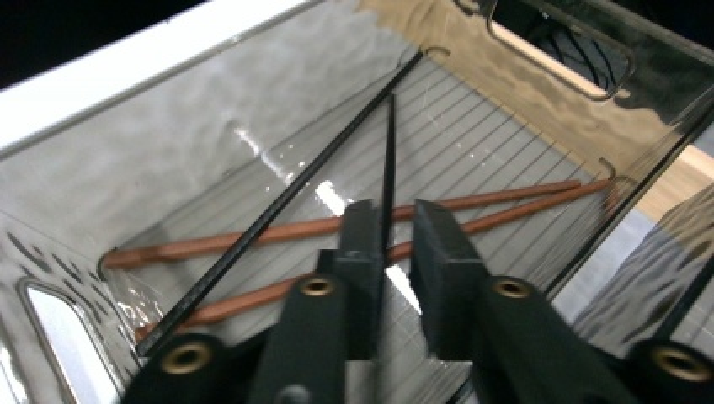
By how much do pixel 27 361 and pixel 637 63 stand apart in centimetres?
25.9

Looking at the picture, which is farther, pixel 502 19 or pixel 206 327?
pixel 502 19

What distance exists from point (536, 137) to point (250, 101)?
168 mm

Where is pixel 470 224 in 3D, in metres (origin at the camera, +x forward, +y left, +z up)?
(0.189, -0.059, -0.011)

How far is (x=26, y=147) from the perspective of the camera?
0.426ft

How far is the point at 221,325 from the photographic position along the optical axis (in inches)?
6.64

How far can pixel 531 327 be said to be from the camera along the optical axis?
0.059 m

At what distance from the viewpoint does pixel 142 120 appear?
0.501 ft

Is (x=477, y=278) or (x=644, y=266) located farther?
(x=644, y=266)

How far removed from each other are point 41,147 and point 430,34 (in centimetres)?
22.8

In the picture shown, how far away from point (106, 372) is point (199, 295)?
0.047m

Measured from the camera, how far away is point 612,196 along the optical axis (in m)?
0.198

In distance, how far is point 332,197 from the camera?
0.661ft

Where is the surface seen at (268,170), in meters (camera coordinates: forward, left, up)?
(0.211, 0.050, 0.019)

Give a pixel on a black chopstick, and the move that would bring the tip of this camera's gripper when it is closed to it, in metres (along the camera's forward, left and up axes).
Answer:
(388, 159), offset (0.099, -0.010, 0.034)

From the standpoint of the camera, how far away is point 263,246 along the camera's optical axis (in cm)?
18.7

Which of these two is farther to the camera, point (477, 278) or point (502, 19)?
point (502, 19)

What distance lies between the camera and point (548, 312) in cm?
6.3
